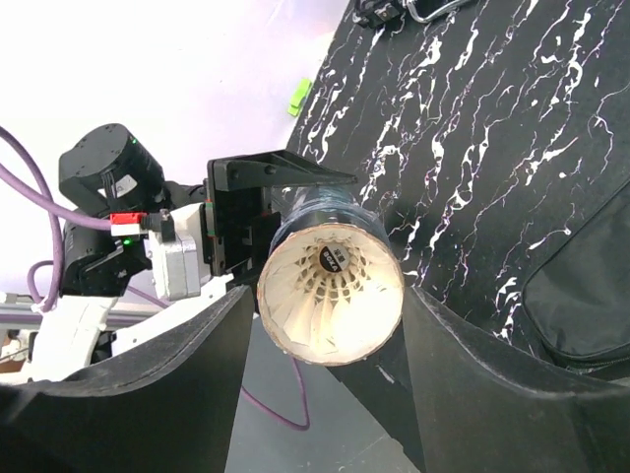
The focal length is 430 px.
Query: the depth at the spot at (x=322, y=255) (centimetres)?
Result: 21.3 cm
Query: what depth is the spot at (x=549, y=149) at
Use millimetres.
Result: 427 mm
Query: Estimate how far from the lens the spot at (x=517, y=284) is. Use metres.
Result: 0.426 m
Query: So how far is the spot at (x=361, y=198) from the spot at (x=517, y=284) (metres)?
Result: 0.256 m
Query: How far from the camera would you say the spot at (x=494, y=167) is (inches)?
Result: 18.5 in
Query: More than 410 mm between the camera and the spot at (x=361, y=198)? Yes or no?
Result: yes
